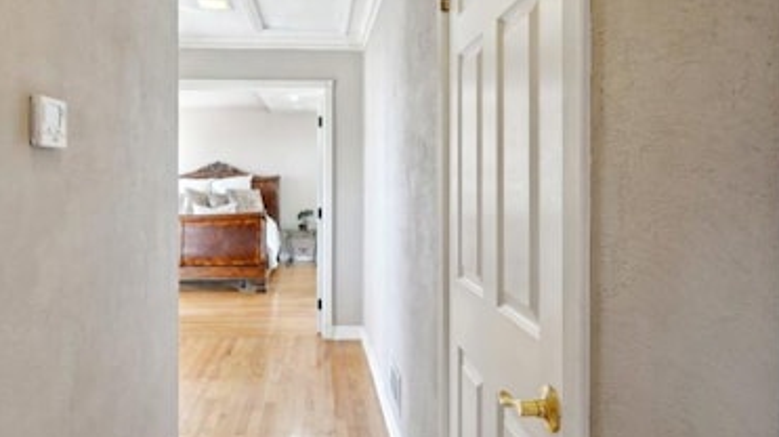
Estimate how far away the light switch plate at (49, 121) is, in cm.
140.8
